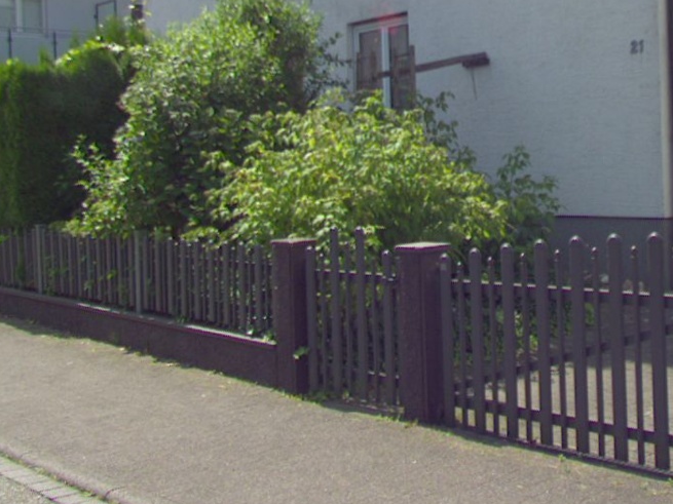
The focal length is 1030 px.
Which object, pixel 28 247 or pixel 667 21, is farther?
pixel 28 247

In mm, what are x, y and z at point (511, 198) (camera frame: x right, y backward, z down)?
(1583, -9146, -470)

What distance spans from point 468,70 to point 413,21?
3.67 ft

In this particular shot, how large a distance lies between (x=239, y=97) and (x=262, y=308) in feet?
7.64

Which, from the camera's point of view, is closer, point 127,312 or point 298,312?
point 298,312

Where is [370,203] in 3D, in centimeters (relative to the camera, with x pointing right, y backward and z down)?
(26, -747, -34)

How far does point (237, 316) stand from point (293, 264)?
1.05m

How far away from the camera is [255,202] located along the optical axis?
7.30m

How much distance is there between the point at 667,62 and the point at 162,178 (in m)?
4.66

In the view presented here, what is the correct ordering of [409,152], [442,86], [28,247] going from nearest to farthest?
[409,152] < [28,247] < [442,86]

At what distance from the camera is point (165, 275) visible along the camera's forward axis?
26.9 feet

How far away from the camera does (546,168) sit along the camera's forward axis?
33.9 feet

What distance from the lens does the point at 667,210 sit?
9.27 metres

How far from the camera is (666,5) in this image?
30.0 feet

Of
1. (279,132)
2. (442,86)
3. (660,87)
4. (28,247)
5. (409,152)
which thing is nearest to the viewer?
(409,152)

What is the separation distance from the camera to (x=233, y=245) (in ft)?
27.5

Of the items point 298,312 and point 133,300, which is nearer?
point 298,312

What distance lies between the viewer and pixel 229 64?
30.1 ft

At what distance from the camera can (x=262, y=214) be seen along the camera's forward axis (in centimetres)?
735

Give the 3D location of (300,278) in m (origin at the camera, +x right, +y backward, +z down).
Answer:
(-0.22, -6.78, 0.16)

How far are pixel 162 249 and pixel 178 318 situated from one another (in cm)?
57

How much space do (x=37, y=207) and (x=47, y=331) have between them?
143 cm

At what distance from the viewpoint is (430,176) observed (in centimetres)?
774
